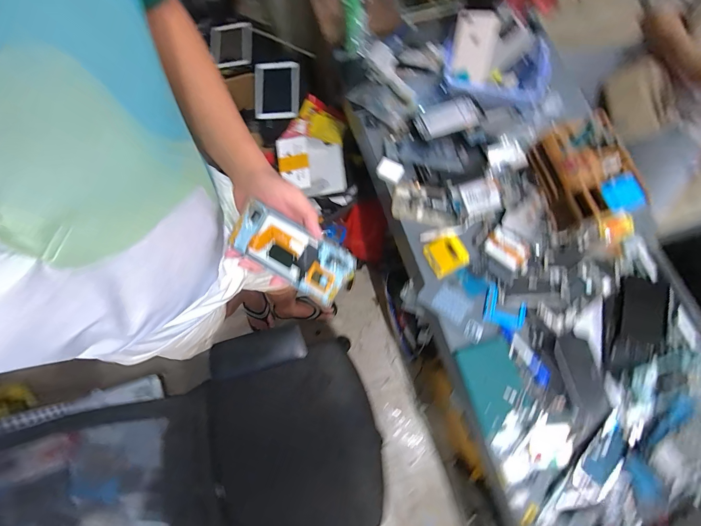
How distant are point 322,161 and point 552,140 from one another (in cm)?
64.5

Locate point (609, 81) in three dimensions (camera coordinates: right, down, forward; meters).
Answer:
(0.777, -0.546, 0.947)

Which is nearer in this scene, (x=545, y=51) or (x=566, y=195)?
(x=566, y=195)

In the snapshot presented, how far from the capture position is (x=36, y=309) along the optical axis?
0.226 m

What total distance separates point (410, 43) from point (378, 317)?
0.962 metres

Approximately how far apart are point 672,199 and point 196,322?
1.492m

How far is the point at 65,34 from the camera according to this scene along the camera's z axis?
0.167 m

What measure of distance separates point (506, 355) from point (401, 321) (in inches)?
20.94

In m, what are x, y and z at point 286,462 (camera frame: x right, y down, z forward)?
(-0.187, 0.580, 0.919)

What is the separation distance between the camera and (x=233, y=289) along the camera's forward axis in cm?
59.0

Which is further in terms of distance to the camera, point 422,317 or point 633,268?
point 422,317

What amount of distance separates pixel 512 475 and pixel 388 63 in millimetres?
909

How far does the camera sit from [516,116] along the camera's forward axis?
0.724m

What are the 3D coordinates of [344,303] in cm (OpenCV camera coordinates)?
(-2.7, 17.4, 137.1)

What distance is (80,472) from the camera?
1.099 m

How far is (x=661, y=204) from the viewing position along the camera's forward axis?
3.559 feet

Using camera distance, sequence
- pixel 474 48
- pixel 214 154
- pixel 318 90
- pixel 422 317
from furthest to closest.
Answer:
pixel 318 90 > pixel 422 317 > pixel 474 48 > pixel 214 154

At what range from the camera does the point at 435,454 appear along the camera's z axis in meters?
1.233

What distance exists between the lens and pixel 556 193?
66.1 cm

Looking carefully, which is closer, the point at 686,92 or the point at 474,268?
the point at 474,268

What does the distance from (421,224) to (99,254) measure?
1.925ft

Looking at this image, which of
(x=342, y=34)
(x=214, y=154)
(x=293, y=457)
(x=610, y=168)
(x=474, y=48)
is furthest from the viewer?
(x=293, y=457)

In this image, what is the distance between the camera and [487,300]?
672mm
